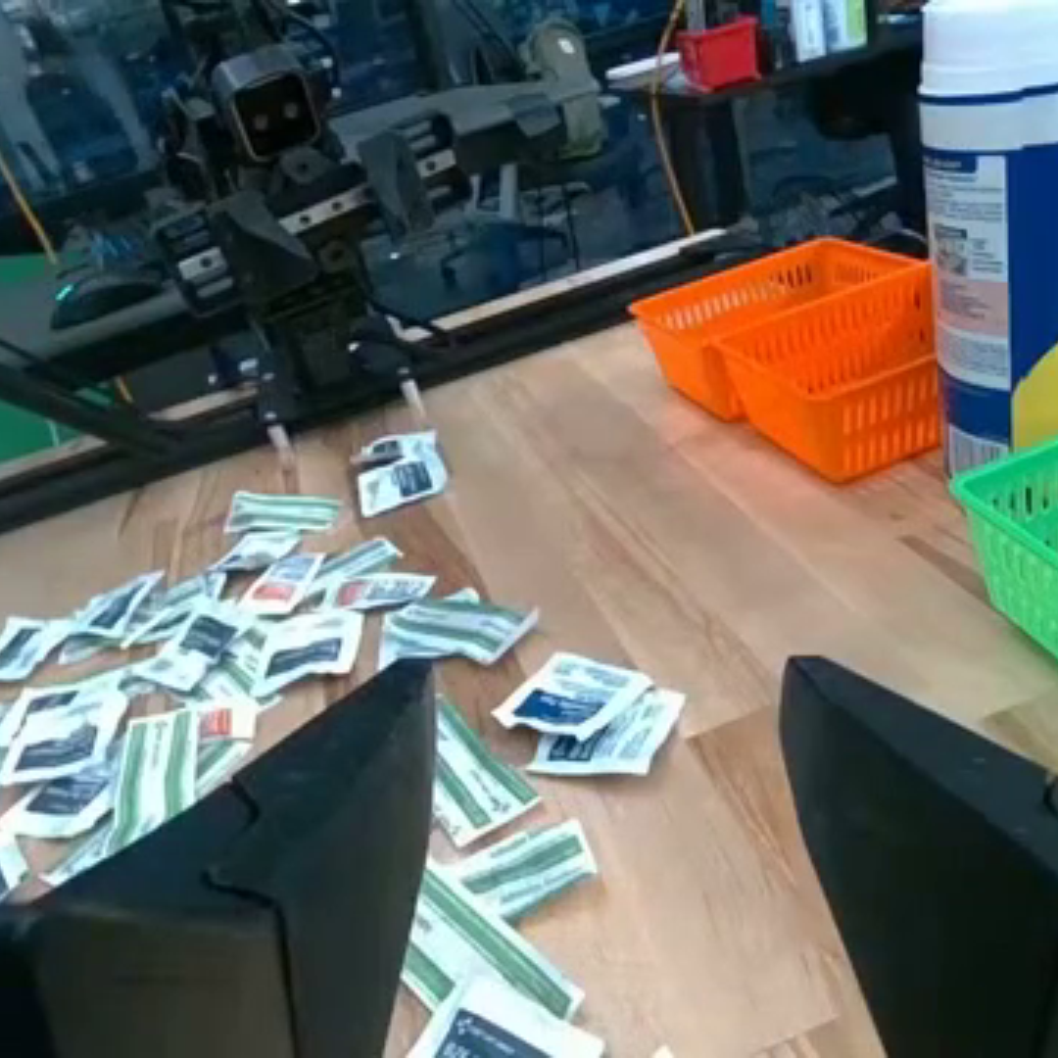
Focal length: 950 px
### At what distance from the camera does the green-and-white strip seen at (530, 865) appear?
The depth is 324 millimeters.

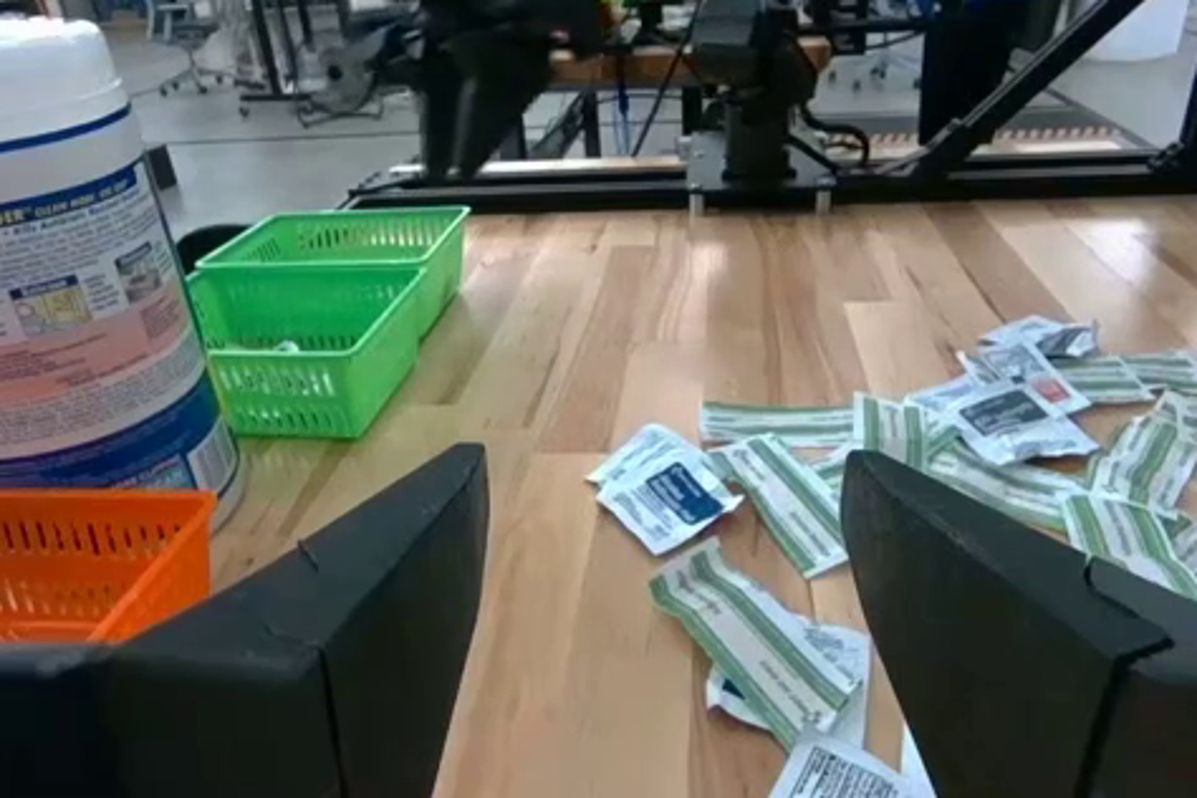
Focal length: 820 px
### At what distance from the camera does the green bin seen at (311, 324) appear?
The depth is 525 millimeters.

